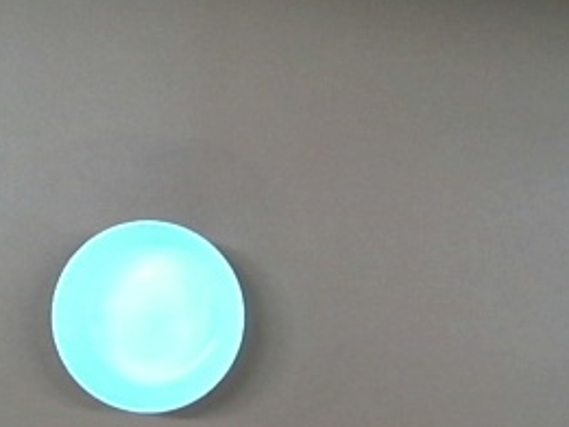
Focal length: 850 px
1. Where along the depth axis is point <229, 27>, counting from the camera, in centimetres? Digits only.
58
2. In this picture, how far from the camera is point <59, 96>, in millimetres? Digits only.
575
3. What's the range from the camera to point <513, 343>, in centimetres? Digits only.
57
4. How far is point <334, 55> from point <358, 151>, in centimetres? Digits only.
7
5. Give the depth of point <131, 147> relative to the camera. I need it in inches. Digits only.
23
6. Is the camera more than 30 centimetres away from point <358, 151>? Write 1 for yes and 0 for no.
1
